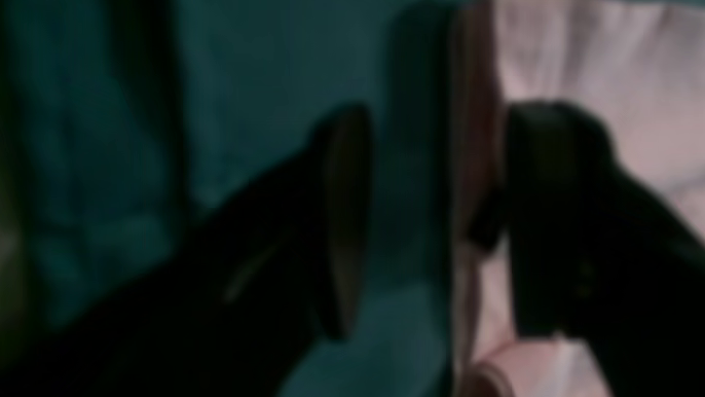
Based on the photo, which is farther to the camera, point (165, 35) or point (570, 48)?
point (570, 48)

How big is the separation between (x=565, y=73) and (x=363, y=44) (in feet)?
0.288

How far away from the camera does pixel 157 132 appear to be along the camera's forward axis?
0.137 meters

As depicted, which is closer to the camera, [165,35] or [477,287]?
[165,35]

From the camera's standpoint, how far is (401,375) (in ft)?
0.658

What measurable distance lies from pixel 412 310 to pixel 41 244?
0.360 feet

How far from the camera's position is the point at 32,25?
0.403ft

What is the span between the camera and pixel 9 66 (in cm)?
12.5

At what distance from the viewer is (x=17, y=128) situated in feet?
0.423

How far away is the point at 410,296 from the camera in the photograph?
0.635ft

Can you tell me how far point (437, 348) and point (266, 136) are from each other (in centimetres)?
10.5

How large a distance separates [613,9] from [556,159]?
15.5cm

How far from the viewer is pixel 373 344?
0.191m

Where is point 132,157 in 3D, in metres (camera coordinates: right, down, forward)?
(-0.048, -0.009, 0.136)

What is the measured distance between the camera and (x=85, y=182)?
13.5 cm

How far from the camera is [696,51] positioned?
23.8cm

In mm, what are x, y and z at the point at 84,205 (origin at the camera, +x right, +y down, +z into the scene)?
(-58, 1, 137)

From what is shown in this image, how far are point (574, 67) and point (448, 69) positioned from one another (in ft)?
0.197

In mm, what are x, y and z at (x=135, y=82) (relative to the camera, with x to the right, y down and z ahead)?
(-46, -25, 132)

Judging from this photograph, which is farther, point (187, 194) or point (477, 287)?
point (477, 287)
